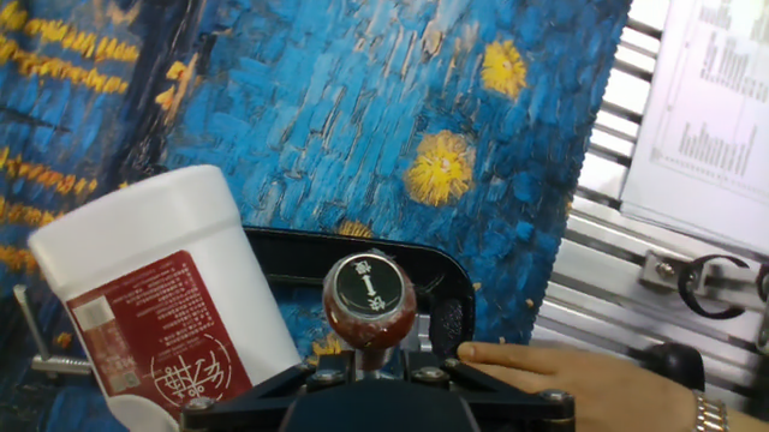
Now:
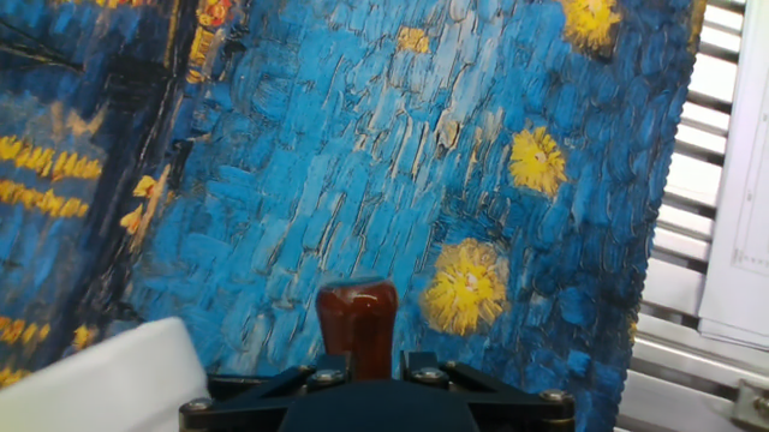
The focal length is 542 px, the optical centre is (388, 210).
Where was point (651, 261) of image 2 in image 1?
[587, 155]
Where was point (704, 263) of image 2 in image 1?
[629, 159]
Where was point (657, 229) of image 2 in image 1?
[594, 130]
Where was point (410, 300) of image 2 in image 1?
[396, 177]
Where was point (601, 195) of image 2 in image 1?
[552, 100]
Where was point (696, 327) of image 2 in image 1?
[618, 208]
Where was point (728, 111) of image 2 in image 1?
[659, 37]
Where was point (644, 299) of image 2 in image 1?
[579, 184]
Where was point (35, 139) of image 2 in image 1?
[79, 25]
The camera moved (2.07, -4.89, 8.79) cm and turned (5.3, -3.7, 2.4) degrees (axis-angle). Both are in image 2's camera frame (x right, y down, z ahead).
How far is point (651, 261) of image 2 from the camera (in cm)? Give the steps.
In image 1: (587, 155)
Lens distortion: small
Without the rotation = (587, 155) rotated by (-5.3, 3.7, -2.4) degrees = (625, 195)
Parallax in y = 195 - 261 = -66 px
Pixels from centre = 195 - 210 = -15 px
Depth = (focal length * move down - pixels from centre * move ahead) / parallax = (542 * (-4.89) - (-15) * 8.79) / (-66) = (-2650.38 - (-131.85)) / (-66) = -2518.53 / (-66) = 38.2 cm
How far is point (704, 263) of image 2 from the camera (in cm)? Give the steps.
In image 1: (629, 159)
Lens distortion: small
Without the rotation = (629, 159) rotated by (-5.3, 3.7, -2.4) degrees = (669, 197)
Parallax in y = 197 - 263 = -66 px
Pixels from centre = 197 - 210 = -13 px
Depth = (focal length * move down - pixels from centre * move ahead) / parallax = (542 * (-4.89) - (-13) * 8.79) / (-66) = (-2650.38 - (-114.27)) / (-66) = -2536.11 / (-66) = 38.4 cm
